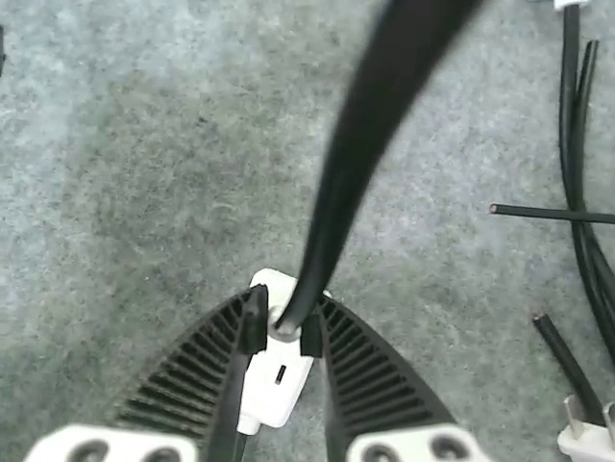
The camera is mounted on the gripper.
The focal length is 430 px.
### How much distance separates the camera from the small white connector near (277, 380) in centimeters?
15.2 cm

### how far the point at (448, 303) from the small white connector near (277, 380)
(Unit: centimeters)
6.9 cm

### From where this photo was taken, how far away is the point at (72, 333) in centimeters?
17.0 cm

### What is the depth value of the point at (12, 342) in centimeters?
17.0 cm

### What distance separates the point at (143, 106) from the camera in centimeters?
17.6 cm

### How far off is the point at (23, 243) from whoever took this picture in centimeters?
17.3 cm

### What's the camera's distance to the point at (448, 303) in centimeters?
16.4 cm

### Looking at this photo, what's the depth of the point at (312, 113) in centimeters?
17.2 cm

